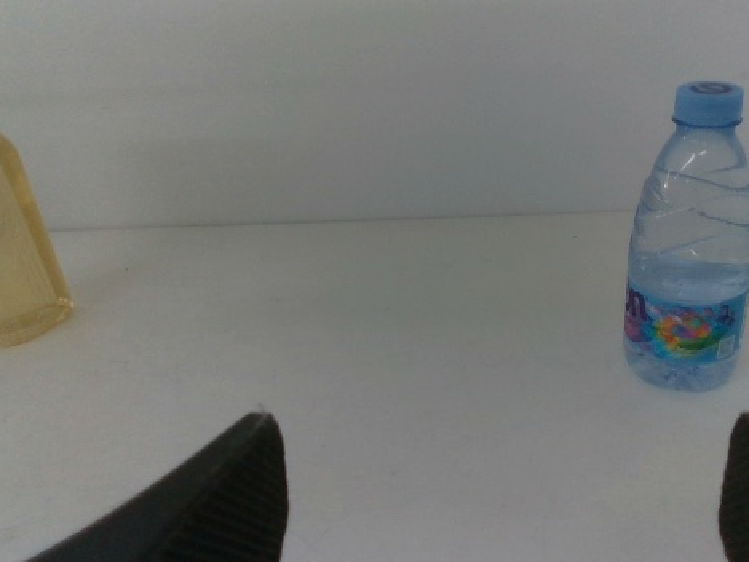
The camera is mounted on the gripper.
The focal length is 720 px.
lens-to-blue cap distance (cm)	33.1
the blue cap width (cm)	2.9
